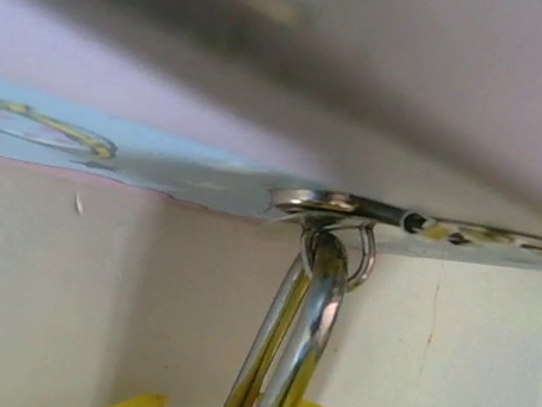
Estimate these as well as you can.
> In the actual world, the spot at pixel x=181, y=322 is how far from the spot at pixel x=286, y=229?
3.4 cm
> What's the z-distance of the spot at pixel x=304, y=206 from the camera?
6.7 cm
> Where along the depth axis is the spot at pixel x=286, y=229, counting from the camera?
12.8 cm
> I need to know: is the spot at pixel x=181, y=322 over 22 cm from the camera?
no
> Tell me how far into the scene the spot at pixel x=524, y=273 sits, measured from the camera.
24.1 cm
